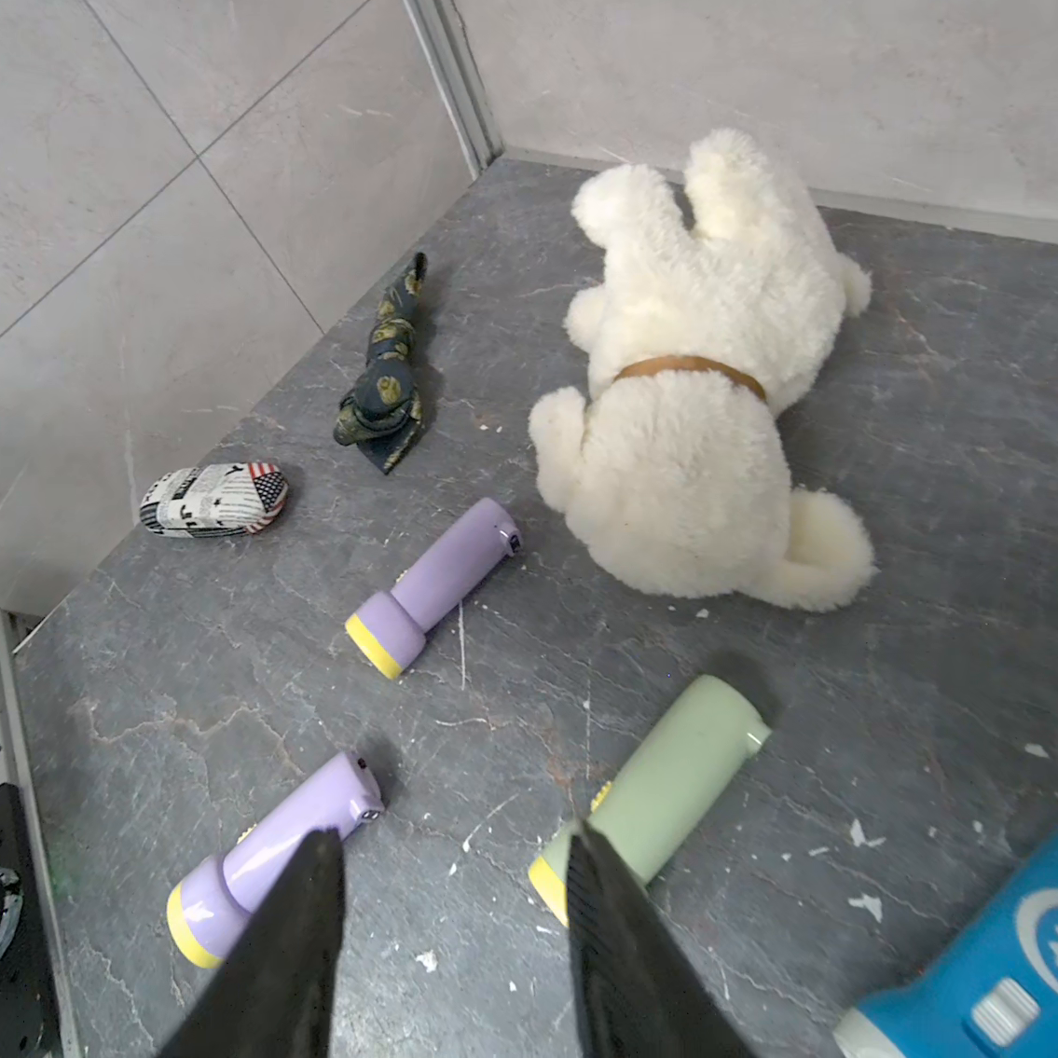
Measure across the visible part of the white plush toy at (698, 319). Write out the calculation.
Real span ≈ 23.4 cm
Edges: (695, 144), (704, 596)
Span in the image = √((704 − 695)² + (596 − 144)²) = 452 px
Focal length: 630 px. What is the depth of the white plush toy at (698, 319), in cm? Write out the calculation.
Distance = focal length × real span / span in the image = 630 × 23.4 / 452 = 32.6 cm
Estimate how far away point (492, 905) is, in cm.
30.9
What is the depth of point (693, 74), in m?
0.499
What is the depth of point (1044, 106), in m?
0.355
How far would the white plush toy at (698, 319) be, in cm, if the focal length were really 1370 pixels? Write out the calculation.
Distance = focal length × real span / span in the image = 1370 × 23.4 / 452 = 70.9 cm
